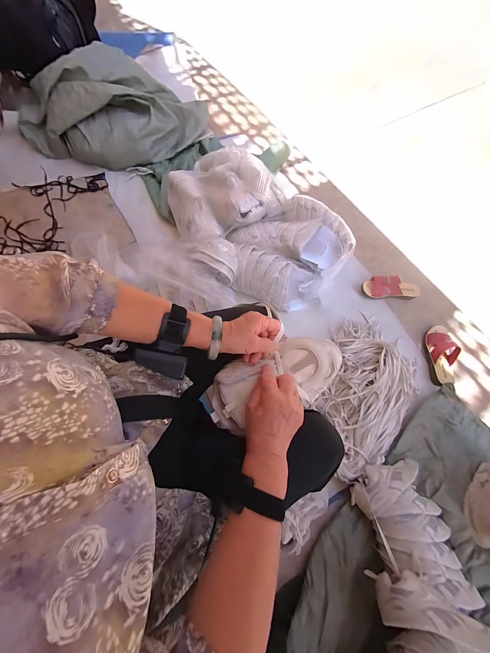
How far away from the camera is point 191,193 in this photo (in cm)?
86.4

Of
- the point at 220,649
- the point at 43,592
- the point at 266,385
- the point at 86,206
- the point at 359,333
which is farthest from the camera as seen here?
the point at 86,206

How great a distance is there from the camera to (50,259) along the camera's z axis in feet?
0.826

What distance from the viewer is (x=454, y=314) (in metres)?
0.984

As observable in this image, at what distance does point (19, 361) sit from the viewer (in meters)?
0.176

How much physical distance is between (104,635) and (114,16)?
2894 mm

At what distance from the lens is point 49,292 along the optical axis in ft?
0.764

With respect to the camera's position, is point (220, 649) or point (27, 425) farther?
point (220, 649)

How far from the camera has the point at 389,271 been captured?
3.420 ft

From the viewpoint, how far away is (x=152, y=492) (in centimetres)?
20.8

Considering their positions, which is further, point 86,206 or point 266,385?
point 86,206

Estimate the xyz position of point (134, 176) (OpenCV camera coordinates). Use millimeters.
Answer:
(-524, -711, 1121)

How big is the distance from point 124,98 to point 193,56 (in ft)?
3.197

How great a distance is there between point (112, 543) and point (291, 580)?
0.777 m

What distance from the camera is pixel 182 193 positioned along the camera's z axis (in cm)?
88.4

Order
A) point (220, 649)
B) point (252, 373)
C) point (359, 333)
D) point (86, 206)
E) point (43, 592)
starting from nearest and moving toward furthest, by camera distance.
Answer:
1. point (43, 592)
2. point (220, 649)
3. point (252, 373)
4. point (359, 333)
5. point (86, 206)

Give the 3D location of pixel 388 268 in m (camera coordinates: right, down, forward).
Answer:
(0.633, -0.256, 1.042)

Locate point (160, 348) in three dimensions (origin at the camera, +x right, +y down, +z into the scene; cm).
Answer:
(-11.5, 2.9, 32.3)

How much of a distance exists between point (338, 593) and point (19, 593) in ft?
2.621

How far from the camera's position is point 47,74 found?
1.018m

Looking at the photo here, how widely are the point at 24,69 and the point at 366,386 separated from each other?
77.93 inches

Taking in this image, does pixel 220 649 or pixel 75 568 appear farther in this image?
pixel 220 649

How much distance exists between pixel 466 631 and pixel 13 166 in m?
2.196
